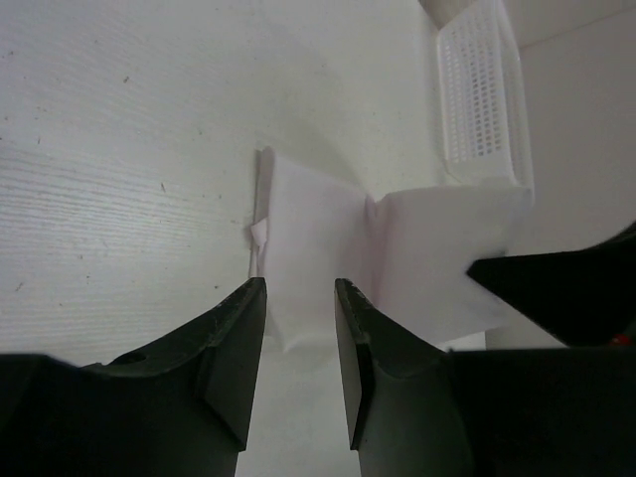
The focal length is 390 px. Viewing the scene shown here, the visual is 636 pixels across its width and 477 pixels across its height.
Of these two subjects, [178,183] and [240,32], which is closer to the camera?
[178,183]

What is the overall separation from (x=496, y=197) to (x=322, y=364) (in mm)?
199

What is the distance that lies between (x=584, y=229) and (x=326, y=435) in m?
0.644

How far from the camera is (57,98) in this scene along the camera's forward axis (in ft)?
0.640

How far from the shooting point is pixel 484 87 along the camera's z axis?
61.0cm

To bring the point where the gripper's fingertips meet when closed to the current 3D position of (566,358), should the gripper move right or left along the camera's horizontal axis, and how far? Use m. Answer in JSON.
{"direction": "right", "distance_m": 0.027}

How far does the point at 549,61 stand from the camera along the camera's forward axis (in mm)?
775

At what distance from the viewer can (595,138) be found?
711mm

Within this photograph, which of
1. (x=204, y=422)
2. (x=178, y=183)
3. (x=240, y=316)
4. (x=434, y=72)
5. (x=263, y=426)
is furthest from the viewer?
(x=434, y=72)

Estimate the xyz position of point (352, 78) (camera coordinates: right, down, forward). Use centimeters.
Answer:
(4.7, -18.7, 43.4)

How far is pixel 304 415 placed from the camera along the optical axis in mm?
318

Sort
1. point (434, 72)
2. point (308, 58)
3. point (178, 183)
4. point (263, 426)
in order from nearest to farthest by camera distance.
point (178, 183)
point (263, 426)
point (308, 58)
point (434, 72)

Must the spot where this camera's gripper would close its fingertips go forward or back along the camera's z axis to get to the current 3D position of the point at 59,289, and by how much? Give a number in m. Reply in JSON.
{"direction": "forward", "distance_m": 0.038}

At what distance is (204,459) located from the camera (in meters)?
0.076

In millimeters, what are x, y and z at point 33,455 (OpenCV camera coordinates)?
(-25, 19, 35)

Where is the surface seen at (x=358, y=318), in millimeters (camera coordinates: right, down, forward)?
(12, 19, 99)

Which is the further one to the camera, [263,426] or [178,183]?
[263,426]

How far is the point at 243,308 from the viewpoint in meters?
0.113

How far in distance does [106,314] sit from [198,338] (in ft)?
0.474

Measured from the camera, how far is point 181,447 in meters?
0.066

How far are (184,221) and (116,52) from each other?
0.343ft

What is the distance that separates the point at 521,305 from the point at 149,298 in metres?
0.230

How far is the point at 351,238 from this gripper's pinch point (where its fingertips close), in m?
0.248

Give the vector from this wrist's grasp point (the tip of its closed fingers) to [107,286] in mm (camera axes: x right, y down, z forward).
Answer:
(-104, 6, 56)

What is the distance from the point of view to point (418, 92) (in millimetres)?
593

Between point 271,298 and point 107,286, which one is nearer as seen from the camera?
point 107,286

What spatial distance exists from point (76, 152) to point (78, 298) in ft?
0.248
